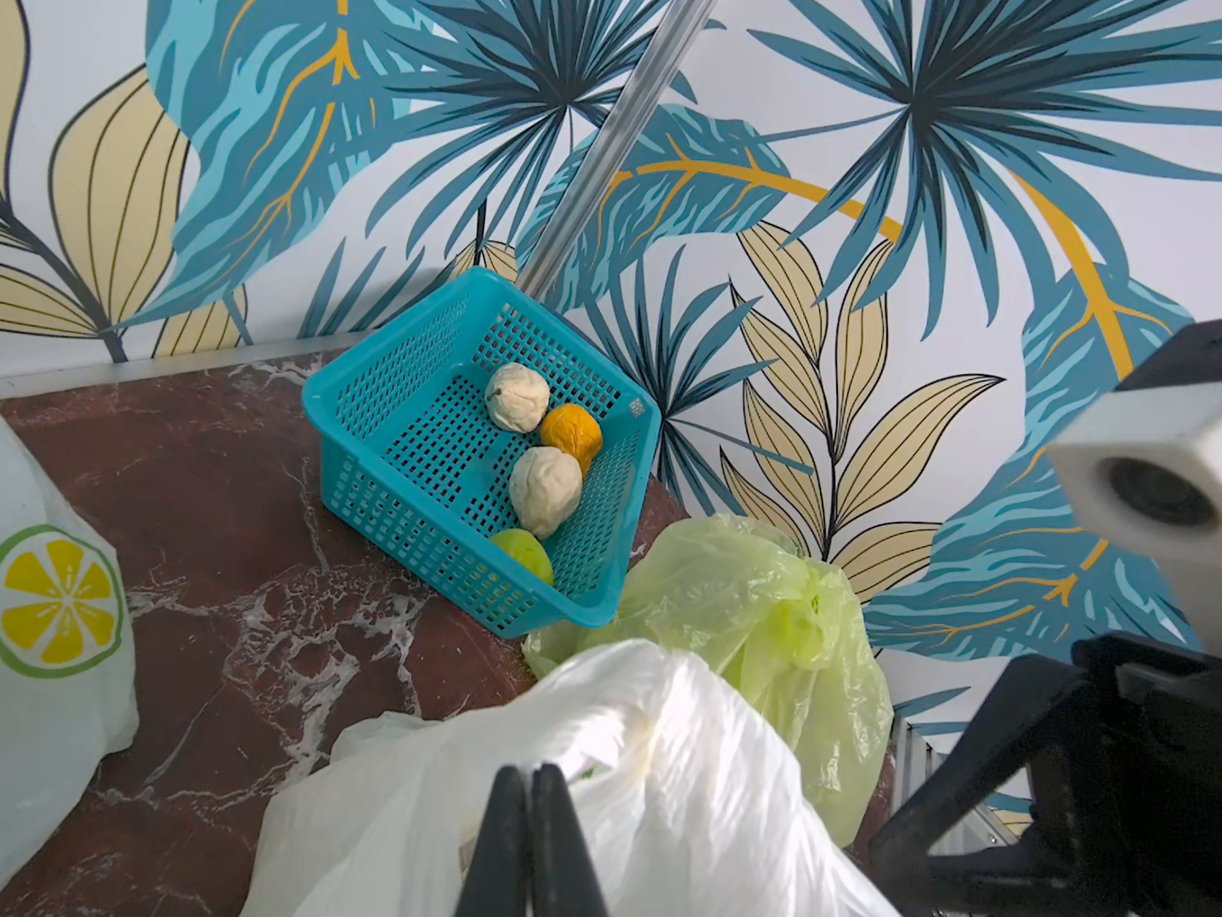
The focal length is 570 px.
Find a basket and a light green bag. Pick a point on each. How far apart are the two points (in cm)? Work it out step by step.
Basket: pixel (419, 460), depth ≈ 55.2 cm
Light green bag: pixel (725, 595), depth ≈ 40.7 cm
Offset across the image ≈ 26.1 cm
Depth offset = 55.2 − 40.7 = 14.5 cm
Straight-line distance = √(offset across the image² + depth offset²) = √(26.1² + 14.5²) = 29.9 cm
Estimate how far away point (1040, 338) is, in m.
0.554
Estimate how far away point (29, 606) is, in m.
0.242
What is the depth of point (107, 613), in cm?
27.5
